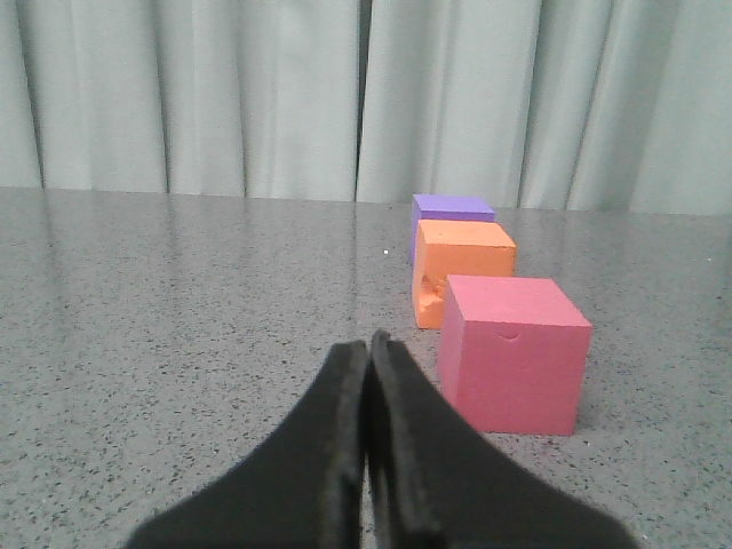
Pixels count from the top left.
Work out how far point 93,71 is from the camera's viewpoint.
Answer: Approximately 664 mm.
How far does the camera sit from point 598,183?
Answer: Approximately 730 mm.
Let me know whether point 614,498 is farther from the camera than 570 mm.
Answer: No.
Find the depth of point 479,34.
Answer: Approximately 659 mm.
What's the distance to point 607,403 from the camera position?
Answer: Approximately 305 mm.
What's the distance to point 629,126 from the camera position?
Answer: Approximately 710 mm.
